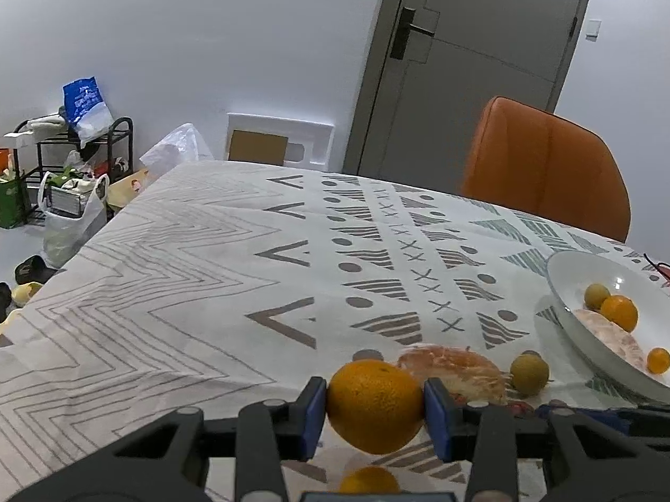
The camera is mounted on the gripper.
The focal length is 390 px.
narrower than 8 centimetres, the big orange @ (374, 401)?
Yes

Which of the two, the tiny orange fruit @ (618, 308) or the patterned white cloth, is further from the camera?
The tiny orange fruit

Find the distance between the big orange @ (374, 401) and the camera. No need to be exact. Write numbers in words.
Thirteen centimetres

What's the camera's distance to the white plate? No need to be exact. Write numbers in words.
Thirty-four centimetres

